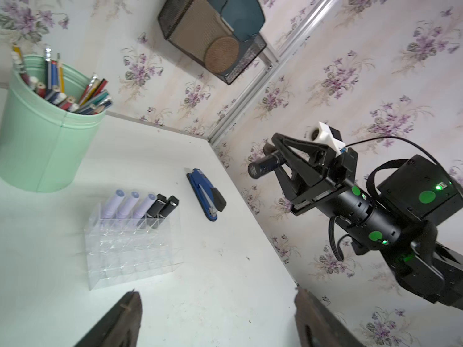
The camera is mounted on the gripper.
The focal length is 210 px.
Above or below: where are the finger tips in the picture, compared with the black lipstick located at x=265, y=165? below
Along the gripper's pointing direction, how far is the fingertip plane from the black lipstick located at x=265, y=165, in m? 0.195 metres
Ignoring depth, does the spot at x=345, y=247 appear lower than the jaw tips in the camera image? no
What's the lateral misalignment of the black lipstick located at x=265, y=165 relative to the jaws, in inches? right 2.4 inches
